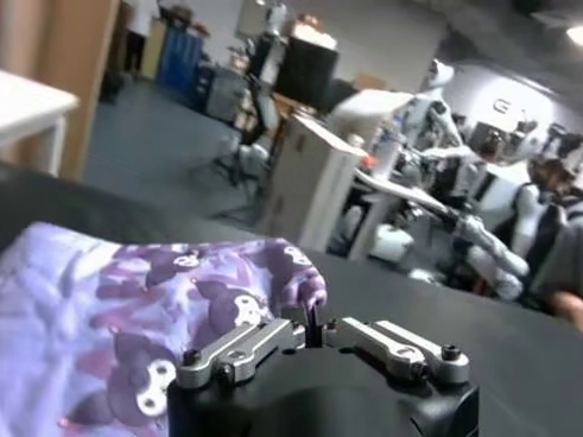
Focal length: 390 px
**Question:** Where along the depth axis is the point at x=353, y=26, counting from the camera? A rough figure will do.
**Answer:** 21 feet.

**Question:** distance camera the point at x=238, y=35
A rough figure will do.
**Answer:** 22 feet.

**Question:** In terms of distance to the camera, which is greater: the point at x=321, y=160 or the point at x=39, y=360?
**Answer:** The point at x=321, y=160.

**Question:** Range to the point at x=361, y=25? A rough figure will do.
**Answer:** 21 feet.

